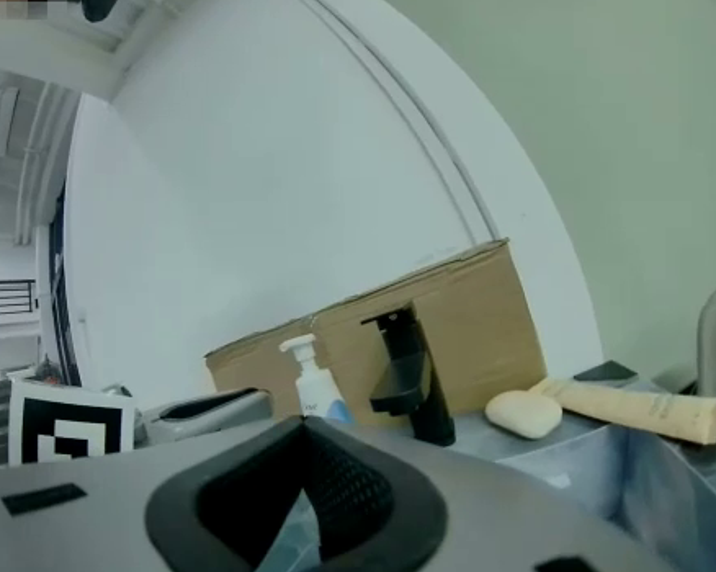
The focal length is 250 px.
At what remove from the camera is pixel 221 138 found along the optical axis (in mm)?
523

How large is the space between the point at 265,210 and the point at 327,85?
0.290 metres

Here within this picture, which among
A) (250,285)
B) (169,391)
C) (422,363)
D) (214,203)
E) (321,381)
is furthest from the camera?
(169,391)

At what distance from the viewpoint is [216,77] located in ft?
1.787

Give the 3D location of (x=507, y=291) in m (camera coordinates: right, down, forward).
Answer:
(0.191, 0.005, 0.301)

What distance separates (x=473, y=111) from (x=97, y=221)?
5.305ft

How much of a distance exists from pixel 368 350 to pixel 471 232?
0.225 meters

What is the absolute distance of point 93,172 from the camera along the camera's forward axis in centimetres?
92.8

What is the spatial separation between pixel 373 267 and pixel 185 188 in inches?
22.79

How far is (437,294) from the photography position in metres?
0.330

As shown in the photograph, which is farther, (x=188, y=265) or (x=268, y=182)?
(x=188, y=265)

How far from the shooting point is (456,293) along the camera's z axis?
0.322 m

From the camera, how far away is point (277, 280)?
0.457 metres

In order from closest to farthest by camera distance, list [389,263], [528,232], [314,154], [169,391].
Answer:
[528,232] → [389,263] → [314,154] → [169,391]

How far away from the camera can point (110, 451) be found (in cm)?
6.7

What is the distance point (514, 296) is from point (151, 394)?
3.427 feet

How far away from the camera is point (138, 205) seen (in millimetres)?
665

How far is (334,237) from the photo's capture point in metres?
0.422

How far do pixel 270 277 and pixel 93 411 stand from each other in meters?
0.404

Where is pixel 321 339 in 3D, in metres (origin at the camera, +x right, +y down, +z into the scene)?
(-0.058, 0.085, 0.386)

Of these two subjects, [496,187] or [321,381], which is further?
[496,187]

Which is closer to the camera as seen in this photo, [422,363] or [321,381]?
[422,363]

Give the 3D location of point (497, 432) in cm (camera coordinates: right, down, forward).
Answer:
(16.0, 15.6, 23.8)
